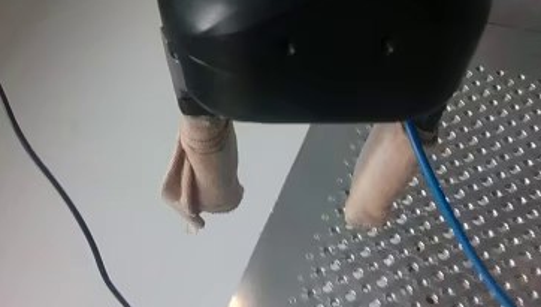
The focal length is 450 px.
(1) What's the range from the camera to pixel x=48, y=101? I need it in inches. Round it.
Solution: 59 inches
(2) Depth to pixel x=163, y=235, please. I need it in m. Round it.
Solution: 1.18 metres
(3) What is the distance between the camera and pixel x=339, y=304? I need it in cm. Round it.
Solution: 37 centimetres
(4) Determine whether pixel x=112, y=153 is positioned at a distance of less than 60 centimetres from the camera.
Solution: no
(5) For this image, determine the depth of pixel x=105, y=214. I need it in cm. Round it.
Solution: 124 centimetres
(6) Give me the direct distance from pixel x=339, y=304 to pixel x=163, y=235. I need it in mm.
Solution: 879 millimetres
